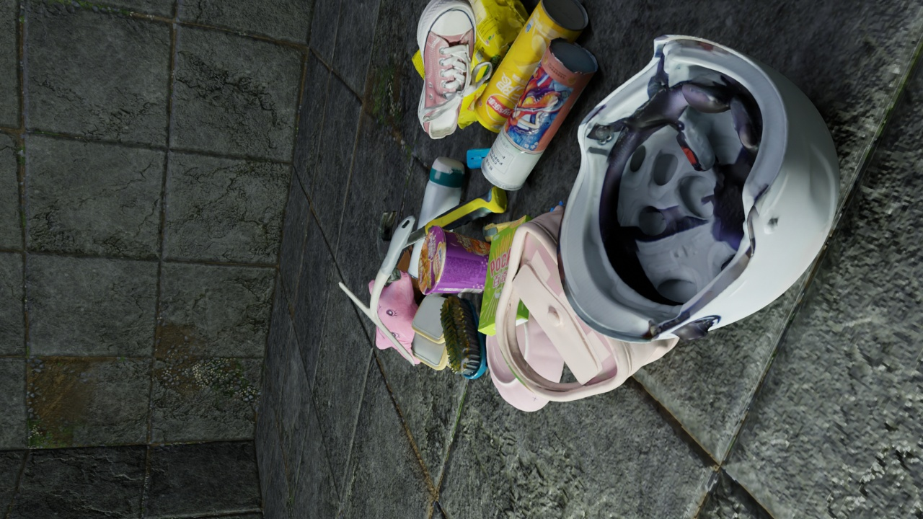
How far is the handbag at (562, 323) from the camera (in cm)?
74.4
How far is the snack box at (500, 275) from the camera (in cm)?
92.0
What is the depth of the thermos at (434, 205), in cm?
120.7
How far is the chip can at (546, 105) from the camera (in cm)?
89.5
